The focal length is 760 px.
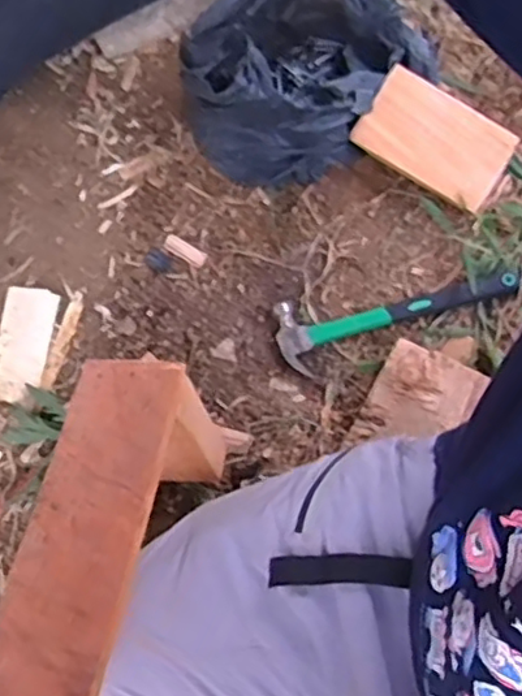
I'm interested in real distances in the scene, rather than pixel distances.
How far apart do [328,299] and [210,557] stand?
1.127 feet

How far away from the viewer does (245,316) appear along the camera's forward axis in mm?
849

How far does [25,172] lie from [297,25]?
0.358m

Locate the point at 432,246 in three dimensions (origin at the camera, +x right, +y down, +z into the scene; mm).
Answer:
(189, -112, 836)

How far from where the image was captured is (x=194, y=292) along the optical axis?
0.848 metres

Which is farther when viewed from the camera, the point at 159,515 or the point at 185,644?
the point at 159,515

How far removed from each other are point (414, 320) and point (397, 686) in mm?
411

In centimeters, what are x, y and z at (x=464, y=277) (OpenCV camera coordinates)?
(21.5, -7.5, 80.5)

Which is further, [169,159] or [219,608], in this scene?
[169,159]

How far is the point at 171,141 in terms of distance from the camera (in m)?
0.889

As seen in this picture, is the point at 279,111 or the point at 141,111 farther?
the point at 141,111

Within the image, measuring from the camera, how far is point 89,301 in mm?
854

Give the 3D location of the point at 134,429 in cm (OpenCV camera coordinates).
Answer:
(-10.6, 6.9, 64.2)

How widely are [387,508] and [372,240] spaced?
35.7cm

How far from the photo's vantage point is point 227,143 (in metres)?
0.850

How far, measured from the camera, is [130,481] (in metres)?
0.612

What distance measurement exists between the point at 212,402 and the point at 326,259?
203 mm

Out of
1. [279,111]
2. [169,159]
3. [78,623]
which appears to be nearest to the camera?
[78,623]

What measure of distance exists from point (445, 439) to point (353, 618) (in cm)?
18.3

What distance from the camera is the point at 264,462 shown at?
0.812 metres

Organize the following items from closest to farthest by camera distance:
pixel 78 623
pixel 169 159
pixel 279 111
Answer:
1. pixel 78 623
2. pixel 279 111
3. pixel 169 159

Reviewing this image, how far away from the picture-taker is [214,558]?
1.995 feet

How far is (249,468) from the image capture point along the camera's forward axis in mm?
811
